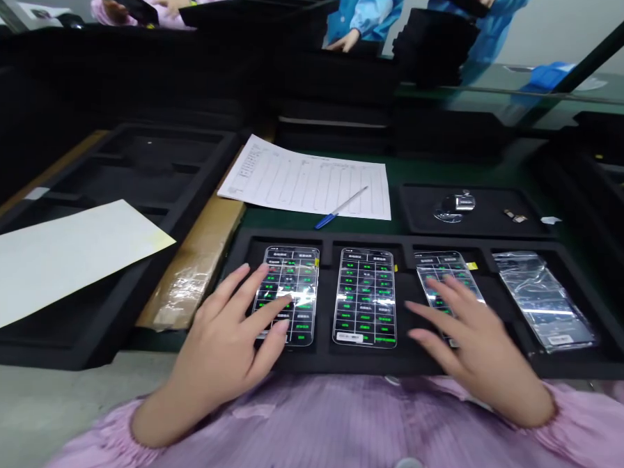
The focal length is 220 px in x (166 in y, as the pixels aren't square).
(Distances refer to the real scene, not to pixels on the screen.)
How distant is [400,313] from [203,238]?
304mm

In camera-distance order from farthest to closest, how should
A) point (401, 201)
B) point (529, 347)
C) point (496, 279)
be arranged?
point (401, 201) → point (496, 279) → point (529, 347)

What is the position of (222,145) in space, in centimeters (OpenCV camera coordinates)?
(-16.0, -20.9, 41.4)

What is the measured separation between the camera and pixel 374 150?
0.49 meters

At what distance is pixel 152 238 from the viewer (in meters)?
0.29

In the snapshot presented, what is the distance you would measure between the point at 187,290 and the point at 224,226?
0.13 metres

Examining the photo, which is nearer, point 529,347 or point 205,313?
point 205,313

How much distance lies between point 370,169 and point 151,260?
0.44m

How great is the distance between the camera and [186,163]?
380mm

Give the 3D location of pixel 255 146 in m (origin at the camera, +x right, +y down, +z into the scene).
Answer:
(-0.110, -0.227, 0.452)

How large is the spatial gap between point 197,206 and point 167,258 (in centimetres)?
11.3

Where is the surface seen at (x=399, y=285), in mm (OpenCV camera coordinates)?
(119, 92, 290)

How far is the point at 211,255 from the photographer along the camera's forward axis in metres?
0.31

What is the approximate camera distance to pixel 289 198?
0.40 m

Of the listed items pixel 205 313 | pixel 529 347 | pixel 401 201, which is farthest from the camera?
pixel 401 201

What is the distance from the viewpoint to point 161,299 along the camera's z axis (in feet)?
0.90

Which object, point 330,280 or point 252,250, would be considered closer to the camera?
point 330,280

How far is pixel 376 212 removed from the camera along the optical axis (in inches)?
15.31

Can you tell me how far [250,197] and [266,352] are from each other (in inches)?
11.66

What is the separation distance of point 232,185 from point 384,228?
0.898 ft

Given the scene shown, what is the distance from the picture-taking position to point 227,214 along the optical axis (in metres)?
0.36

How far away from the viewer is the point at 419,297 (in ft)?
0.92
